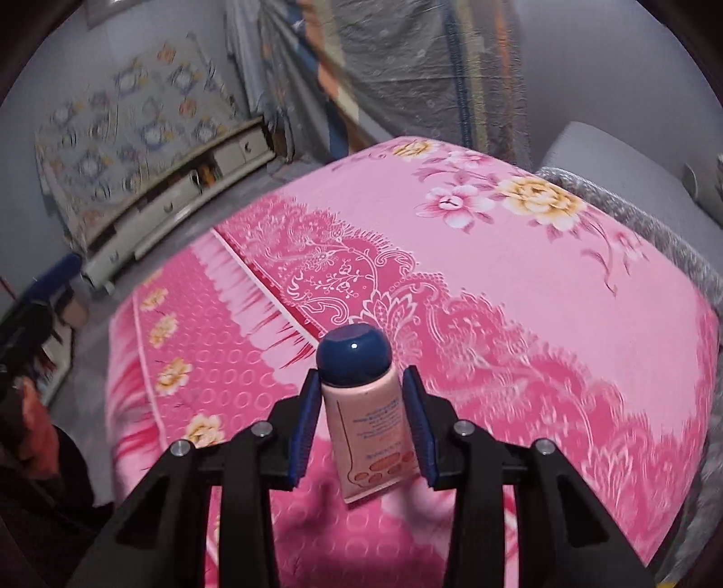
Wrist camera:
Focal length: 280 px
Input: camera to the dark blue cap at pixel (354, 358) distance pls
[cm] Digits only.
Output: 10.6
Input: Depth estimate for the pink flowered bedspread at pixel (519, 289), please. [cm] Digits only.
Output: 23.0
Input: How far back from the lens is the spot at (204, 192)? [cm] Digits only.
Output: 185.6
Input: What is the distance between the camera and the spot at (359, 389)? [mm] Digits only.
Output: 108
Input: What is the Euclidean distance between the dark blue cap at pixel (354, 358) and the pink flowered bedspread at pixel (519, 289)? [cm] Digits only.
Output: 19.9
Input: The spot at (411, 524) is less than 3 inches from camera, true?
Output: no
